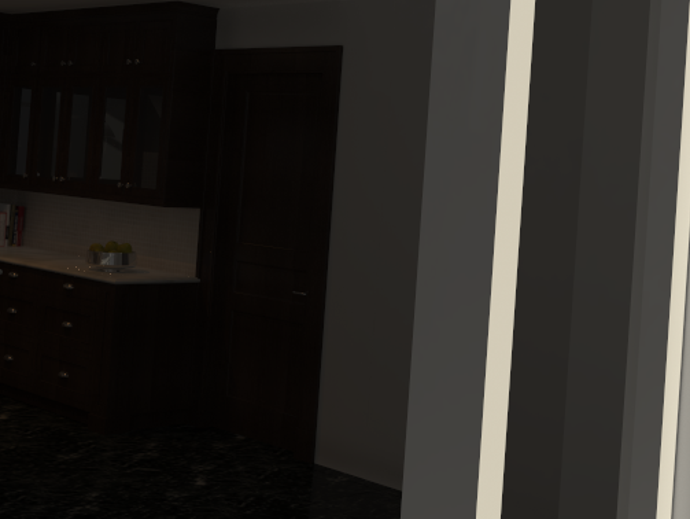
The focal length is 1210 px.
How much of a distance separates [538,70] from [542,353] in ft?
4.42

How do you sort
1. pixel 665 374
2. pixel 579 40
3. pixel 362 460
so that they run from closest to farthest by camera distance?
pixel 665 374
pixel 579 40
pixel 362 460

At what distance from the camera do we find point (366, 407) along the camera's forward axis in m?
6.59

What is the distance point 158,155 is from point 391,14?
72.3 inches

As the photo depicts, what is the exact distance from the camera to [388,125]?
646 centimetres

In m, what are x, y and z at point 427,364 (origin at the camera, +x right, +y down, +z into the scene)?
(0.13, 0.17, 1.96)

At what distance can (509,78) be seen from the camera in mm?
1853

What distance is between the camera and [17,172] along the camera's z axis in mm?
8635

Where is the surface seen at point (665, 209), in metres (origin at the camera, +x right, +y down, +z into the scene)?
(0.64, -0.10, 2.40)

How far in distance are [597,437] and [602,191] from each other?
0.87 m

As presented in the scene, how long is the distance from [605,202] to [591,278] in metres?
0.28

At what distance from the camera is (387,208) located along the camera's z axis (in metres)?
6.47

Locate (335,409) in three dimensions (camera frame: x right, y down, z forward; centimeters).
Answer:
(-5, 82, 676)

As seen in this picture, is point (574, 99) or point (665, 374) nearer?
point (665, 374)

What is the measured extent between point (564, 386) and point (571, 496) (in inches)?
51.4

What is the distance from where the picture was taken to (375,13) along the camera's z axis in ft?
21.4

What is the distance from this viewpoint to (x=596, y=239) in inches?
170

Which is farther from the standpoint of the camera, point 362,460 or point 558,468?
point 362,460

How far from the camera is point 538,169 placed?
5754 millimetres

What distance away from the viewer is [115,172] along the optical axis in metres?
7.76

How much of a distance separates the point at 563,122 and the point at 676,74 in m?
3.30

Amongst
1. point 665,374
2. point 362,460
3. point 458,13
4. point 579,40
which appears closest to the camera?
point 458,13

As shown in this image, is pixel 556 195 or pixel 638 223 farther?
pixel 556 195
